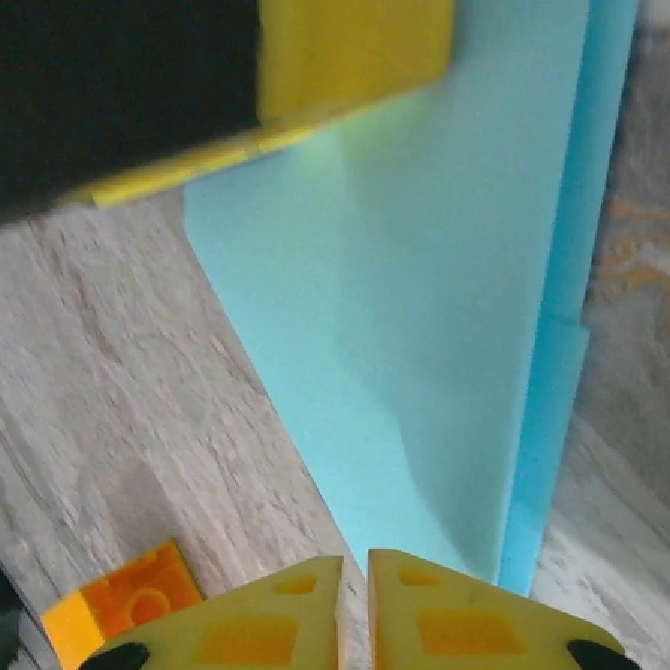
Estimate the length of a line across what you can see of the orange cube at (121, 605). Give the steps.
True size: about 4.6 cm
Opposite edges: (52, 644), (188, 568)
Apparent size = sqrt((188 - 52)^2 + (644 - 568)^2) = 156 px
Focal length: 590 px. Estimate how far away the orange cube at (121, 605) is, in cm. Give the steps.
Distance from the camera = focal length * true size / apparent size = 590 * 4.6 / 156 = 17.4 cm
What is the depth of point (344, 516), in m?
0.135
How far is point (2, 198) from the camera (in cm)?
6.5
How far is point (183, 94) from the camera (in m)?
0.064
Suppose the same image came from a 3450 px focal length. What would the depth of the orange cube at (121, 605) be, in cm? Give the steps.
Distance from the camera = focal length * true size / apparent size = 3450 * 4.6 / 156 = 101.7 cm
